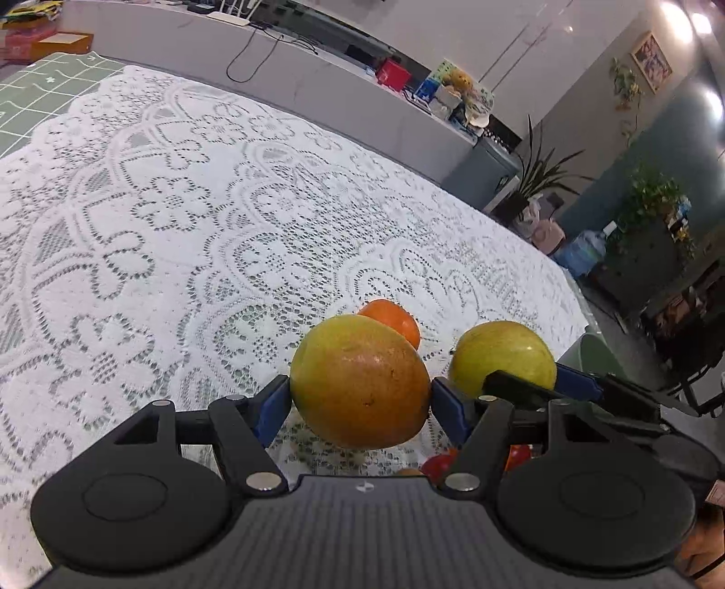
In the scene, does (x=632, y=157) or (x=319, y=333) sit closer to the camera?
(x=319, y=333)

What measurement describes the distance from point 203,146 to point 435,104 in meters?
1.66

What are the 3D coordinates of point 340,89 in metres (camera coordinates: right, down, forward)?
(-0.110, -0.991, 1.343)

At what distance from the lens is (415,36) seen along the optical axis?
133.2 centimetres

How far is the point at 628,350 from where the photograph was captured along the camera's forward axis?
7.990 feet

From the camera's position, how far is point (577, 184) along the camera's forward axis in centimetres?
205.1

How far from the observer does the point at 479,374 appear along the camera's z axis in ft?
0.61

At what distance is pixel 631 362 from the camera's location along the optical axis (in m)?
2.31

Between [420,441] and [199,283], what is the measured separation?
0.589 ft

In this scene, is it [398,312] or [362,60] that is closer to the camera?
[398,312]

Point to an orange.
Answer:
[391, 317]

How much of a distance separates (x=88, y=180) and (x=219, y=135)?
156 millimetres

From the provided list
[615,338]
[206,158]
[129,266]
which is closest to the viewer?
[129,266]

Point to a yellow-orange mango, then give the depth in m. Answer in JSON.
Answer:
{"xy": [357, 385], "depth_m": 0.123}

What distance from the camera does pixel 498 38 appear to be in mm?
1304

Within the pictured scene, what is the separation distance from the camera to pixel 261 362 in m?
0.19

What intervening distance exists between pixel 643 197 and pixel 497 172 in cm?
165.1

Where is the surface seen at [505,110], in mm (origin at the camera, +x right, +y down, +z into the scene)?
(848, -1153, 1661)

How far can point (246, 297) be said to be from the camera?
21.1cm
